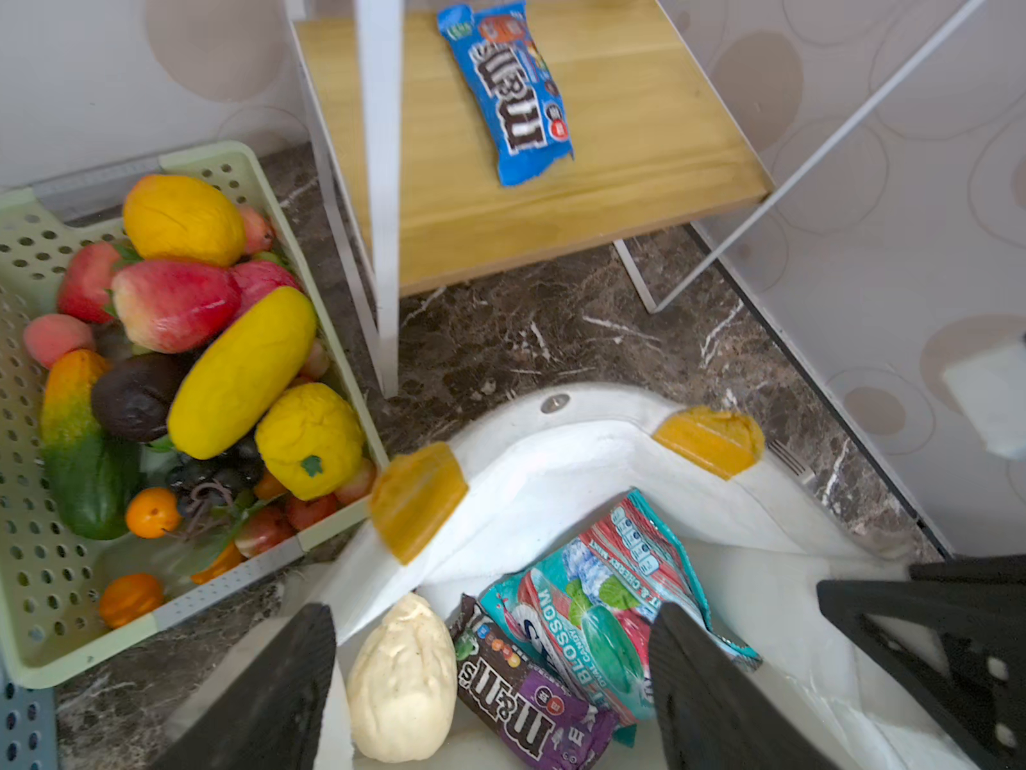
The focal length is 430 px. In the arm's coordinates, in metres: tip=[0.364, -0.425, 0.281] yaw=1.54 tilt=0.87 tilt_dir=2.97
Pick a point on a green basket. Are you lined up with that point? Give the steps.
Green basket: at (1, 244)
Where the gripper would land if lowered straight down: (428, 595)
Gap right in the picture ≈ -0.322 m
Gap up in the picture ≈ 0.221 m
Picture right, in the arm's axes = (cos(yaw), sin(yaw)) = (cos(1.54), sin(1.54)) = (0.031, 1.000)
Picture up, in the arm's axes = (-sin(yaw), cos(yaw)) = (-1.000, 0.031)
Move = gap right · picture right + gap up · picture up = -0.322 · (0.031, 1.000) + 0.221 · (-1.000, 0.031) = (-0.231, -0.315) m
Target = tip + move = (0.364, -0.425) + (-0.231, -0.315) = (0.133, -0.740) m
Distance to move = √((-0.231)² + (-0.315)²) = 0.391 m
Lined up (within 0.02 m)? 0.391 ≥ 0.02, so no
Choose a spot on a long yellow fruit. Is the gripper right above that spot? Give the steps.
Long yellow fruit: at (249, 364)
Where the gripper would land if lowered straight down: (428, 595)
Gap right in the picture ≈ -0.126 m
Gap up in the picture ≈ 0.130 m
Picture right, in the arm's axes = (cos(yaw), sin(yaw)) = (cos(1.54), sin(1.54)) = (0.031, 1.000)
Picture up, in the arm's axes = (-sin(yaw), cos(yaw)) = (-1.000, 0.031)
Move = gap right · picture right + gap up · picture up = -0.126 · (0.031, 1.000) + 0.130 · (-1.000, 0.031) = (-0.134, -0.122) m
Target = tip + move = (0.364, -0.425) + (-0.134, -0.122) = (0.230, -0.547) m
Distance to move = √((-0.134)² + (-0.122)²) = 0.181 m
Lined up (within 0.02 m)? 0.181 ≥ 0.02, so no
